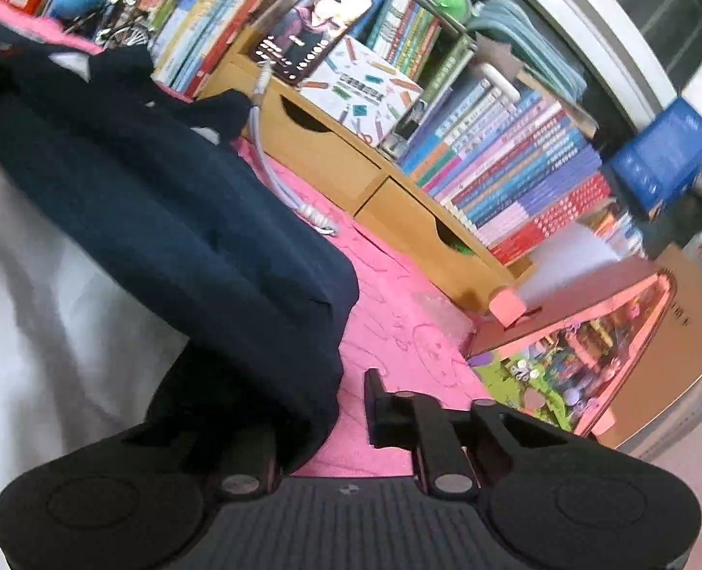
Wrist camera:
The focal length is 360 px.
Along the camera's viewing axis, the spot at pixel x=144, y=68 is 0.294 meters out.
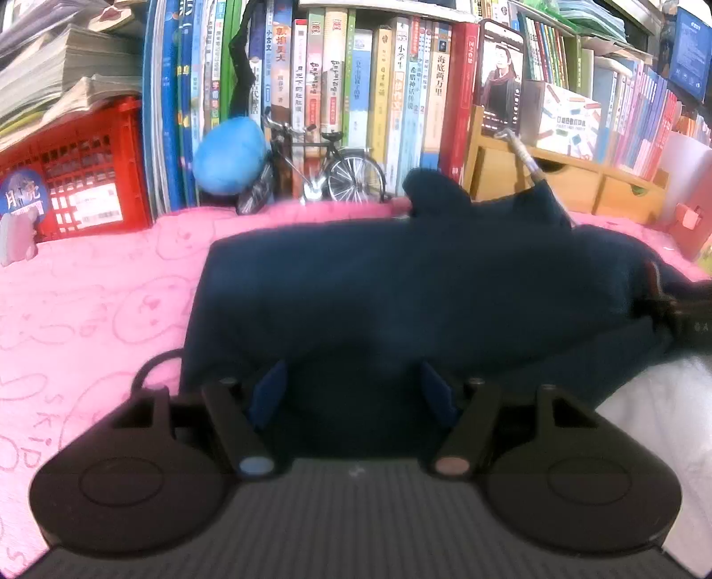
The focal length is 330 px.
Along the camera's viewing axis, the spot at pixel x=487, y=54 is 0.321 meters out.
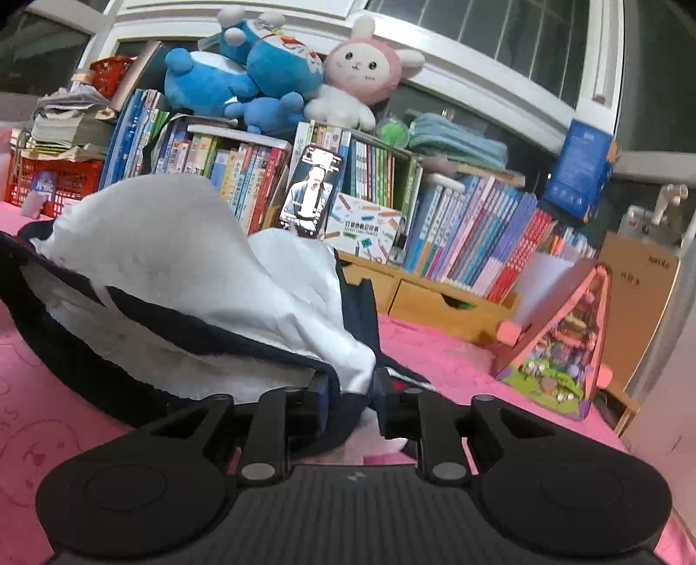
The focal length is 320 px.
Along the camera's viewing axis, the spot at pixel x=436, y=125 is 0.576 meters out.
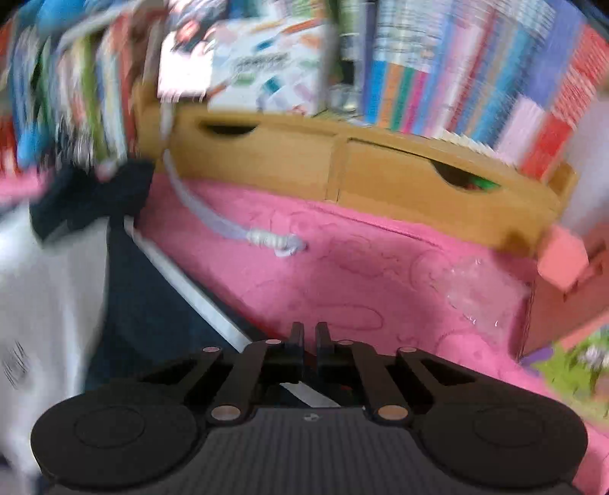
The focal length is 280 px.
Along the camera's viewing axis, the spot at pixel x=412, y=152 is 0.233 meters out.
